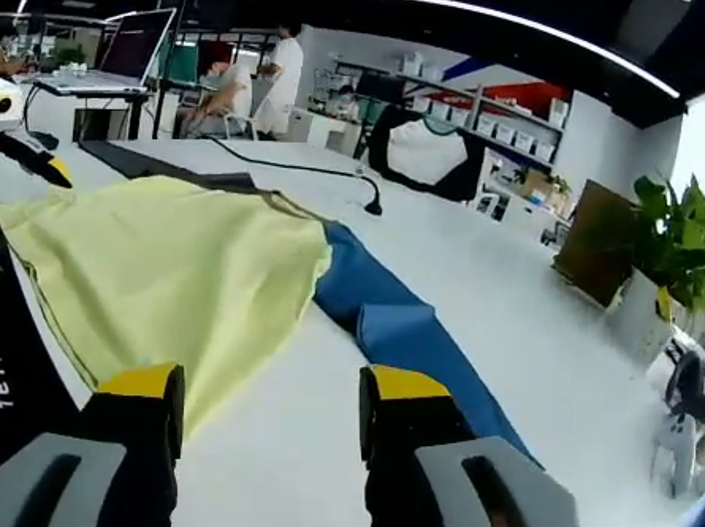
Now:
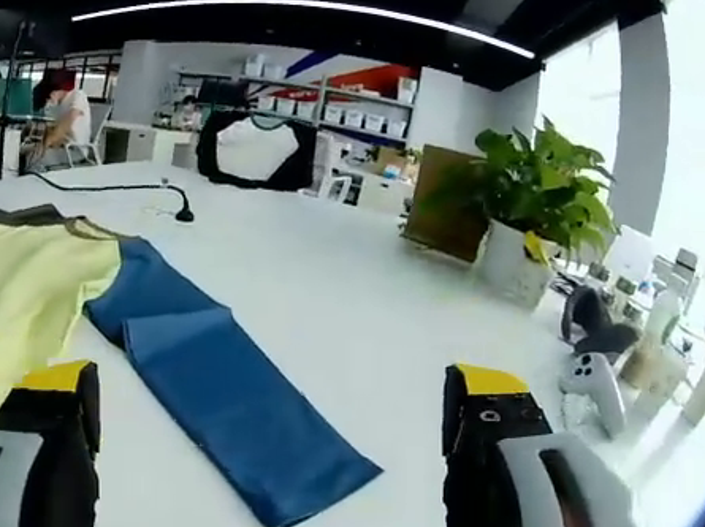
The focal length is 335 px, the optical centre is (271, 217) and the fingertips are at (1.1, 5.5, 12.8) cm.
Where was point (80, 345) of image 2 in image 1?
[309, 323]
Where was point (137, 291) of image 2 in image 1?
[350, 276]
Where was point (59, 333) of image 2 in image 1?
[293, 309]
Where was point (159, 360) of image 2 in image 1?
[382, 345]
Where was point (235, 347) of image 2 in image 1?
[439, 344]
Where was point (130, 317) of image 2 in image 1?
[363, 302]
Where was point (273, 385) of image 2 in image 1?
[472, 385]
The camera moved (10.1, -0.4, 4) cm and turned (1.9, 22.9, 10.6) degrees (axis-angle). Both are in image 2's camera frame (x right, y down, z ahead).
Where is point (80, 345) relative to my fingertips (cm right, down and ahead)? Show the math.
Same point in image 1: (309, 323)
Lens distortion: too large to triangulate
Depth by eye ≈ 24.0 cm
Right of the camera ≈ -16.6 cm
Down from the camera ≈ 11.1 cm
From the fingertips = (right, down, depth) - fingertips = (-16.6, 11.1, 24.0) - (1.1, 5.5, 12.8) = (-17.7, 5.6, 11.2) cm
Between the fingers? no
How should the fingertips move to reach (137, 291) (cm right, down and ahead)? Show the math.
Same point in image 1: (350, 276)
Lens distortion: too large to triangulate
Depth by eye ≈ 33.9 cm
Right of the camera ≈ -14.7 cm
Down from the camera ≈ 8.2 cm
From the fingertips = (right, down, depth) - fingertips = (-14.7, 8.2, 33.9) - (1.1, 5.5, 12.8) = (-15.8, 2.7, 21.1) cm
Between the fingers? no
